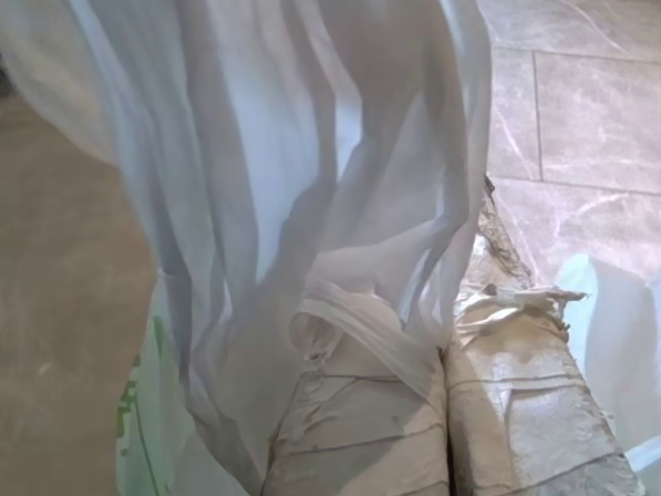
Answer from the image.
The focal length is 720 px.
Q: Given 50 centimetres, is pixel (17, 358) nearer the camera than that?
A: no
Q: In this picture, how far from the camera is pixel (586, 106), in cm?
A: around 127.7 centimetres
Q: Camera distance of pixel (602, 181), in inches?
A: around 44.6 inches
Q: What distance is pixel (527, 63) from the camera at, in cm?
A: around 138.1 centimetres
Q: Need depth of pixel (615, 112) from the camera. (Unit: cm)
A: around 126.7 centimetres
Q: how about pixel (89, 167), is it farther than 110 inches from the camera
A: no
